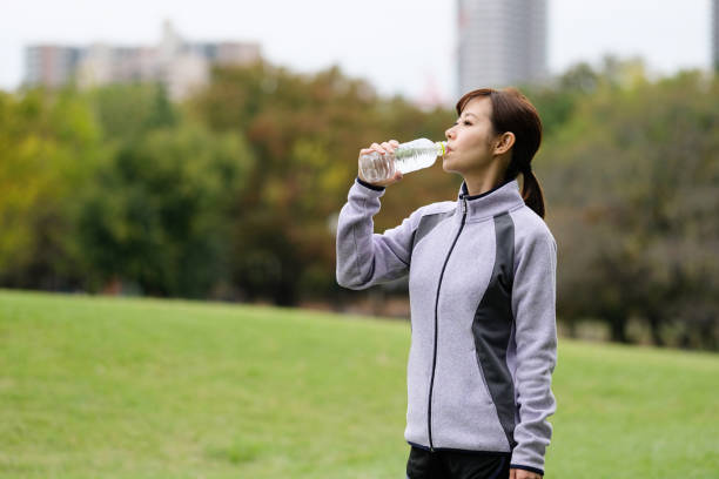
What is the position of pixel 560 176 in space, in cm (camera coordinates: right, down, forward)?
(788, -246, 3272)

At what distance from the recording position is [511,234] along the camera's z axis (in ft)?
9.08

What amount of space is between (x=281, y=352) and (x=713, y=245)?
19822 millimetres

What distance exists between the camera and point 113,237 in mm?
33781

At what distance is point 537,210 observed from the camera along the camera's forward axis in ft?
9.98

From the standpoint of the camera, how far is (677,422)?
10.8 m

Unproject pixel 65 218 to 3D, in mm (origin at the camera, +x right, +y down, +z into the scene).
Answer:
(-13360, -933, 37969)

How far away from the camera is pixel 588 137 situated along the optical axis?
110 feet

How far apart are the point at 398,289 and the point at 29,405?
37.7 metres

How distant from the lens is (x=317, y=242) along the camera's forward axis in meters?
36.7

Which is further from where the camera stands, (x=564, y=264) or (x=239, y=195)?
(x=239, y=195)

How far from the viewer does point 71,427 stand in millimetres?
8828

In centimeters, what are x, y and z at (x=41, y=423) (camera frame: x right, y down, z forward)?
(-333, 193, 877)

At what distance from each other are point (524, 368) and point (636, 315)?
102ft

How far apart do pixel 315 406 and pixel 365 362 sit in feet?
6.95

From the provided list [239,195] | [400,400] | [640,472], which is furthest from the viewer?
[239,195]

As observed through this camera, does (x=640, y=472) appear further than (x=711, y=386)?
No

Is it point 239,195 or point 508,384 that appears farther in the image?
point 239,195

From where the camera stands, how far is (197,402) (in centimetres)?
1040

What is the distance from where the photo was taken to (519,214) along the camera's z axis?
9.32 feet

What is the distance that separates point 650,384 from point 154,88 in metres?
39.7

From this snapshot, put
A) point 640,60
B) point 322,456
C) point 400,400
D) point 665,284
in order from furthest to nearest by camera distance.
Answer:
1. point 640,60
2. point 665,284
3. point 400,400
4. point 322,456

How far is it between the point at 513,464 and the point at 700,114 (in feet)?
99.4
